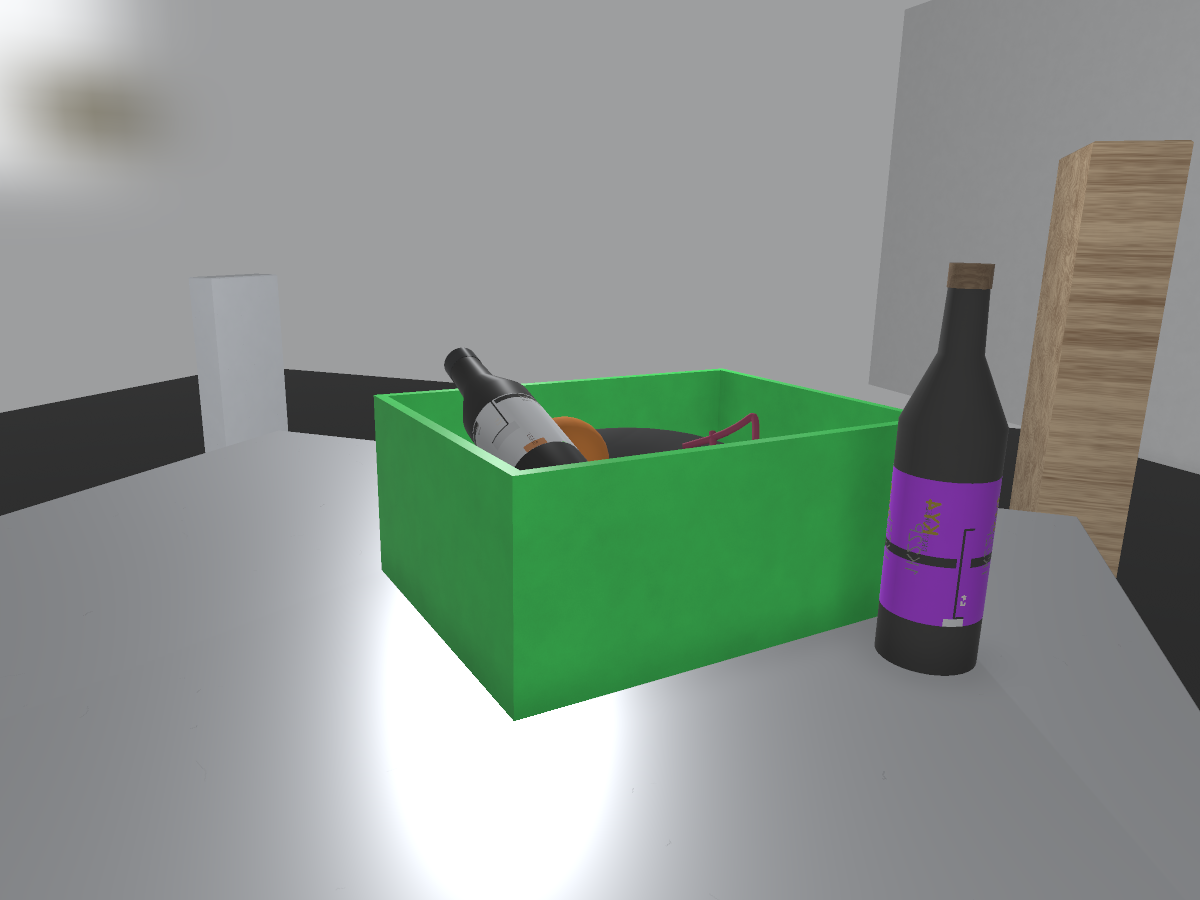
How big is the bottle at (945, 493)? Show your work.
Actual span ≈ 30.1 cm
Opposite edges: (926, 673), (971, 263)
Apparent span = √((971 - 926)² + (673 - 263)²) = 412 px
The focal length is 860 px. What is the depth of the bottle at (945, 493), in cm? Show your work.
Depth = focal length · actual span / apparent span = 860 · 30.1 / 412 = 62.8 cm
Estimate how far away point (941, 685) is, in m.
0.63
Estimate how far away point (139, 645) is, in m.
0.67
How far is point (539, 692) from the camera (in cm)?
57.8
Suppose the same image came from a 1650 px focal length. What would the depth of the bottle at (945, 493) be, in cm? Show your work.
Depth = focal length · actual span / apparent span = 1650 · 30.1 / 412 = 120.5 cm
